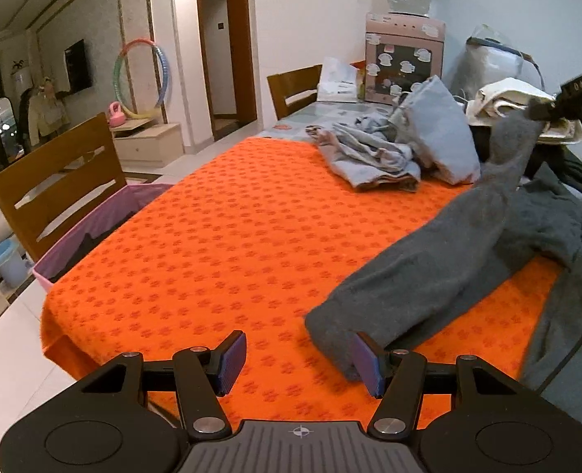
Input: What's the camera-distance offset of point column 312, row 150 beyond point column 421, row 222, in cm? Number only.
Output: 22.0
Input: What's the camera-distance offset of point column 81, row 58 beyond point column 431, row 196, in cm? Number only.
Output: 215.8
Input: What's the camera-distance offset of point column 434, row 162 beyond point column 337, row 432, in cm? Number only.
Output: 41.0
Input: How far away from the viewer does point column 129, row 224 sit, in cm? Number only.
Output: 42.6
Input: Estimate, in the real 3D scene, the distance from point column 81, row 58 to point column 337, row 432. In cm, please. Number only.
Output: 423.4
